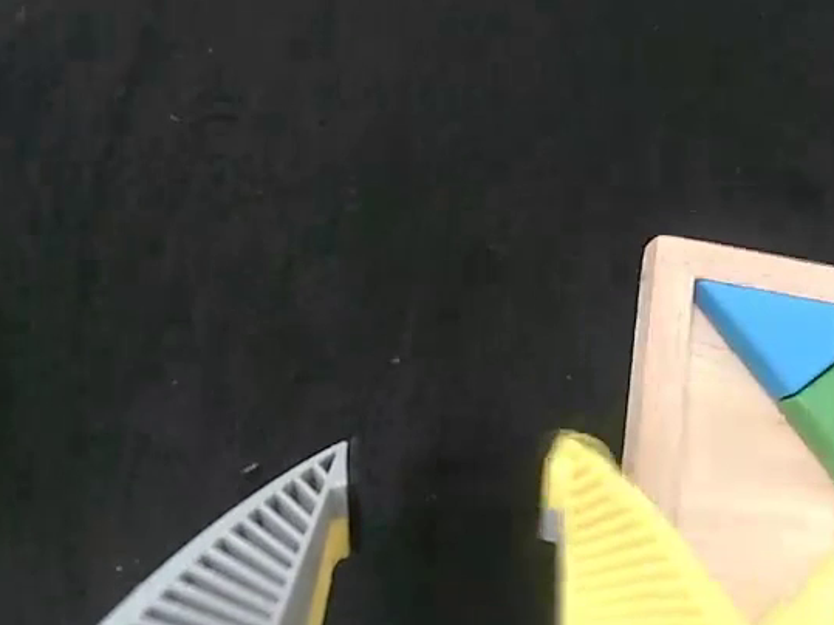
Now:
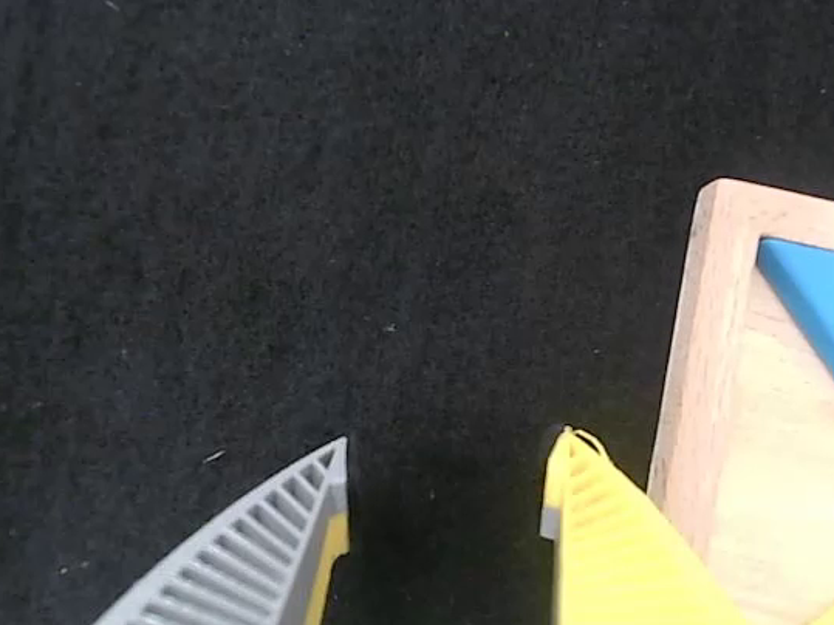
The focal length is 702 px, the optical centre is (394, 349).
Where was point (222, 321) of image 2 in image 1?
[257, 356]
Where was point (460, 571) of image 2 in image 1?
[463, 566]
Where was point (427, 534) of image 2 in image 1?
[433, 534]
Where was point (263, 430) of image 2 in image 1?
[292, 446]
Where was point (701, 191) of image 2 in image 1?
[646, 245]
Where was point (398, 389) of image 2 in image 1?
[405, 410]
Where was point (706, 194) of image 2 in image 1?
[650, 247]
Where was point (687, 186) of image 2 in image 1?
[635, 242]
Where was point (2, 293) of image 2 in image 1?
[76, 336]
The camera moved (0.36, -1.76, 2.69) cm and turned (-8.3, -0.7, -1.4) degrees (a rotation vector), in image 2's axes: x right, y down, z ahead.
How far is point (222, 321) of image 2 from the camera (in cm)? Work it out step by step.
Match in image 1: (257, 356)
Lens distortion: small
With the camera's turn undone = (257, 356) rotated by (8.3, 0.7, 1.4) degrees = (266, 251)
Disparity in y = 251 - 321 = -70 px
Pixels from centre = 251 - 349 = -98 px
Depth = (focal length · move down - pixels from centre · move ahead) / disparity = (702 · (-1.76) - (-98) · 2.69) / (-70) = (-1235.52 - (-263.62)) / (-70) = -971.9 / (-70) = 13.9 cm
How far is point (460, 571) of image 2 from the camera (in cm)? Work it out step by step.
Match in image 1: (463, 566)
Lens distortion: small
With the camera's turn undone = (463, 566) rotated by (8.3, 0.7, 1.4) degrees = (465, 460)
Disparity in y = 460 - 571 = -111 px
Pixels from centre = 460 - 349 = 111 px
Depth = (focal length · move down - pixels from centre · move ahead) / disparity = (702 · (-1.76) - 111 · 2.69) / (-111) = (-1235.52 - 298.59) / (-111) = -1534.11 / (-111) = 13.8 cm
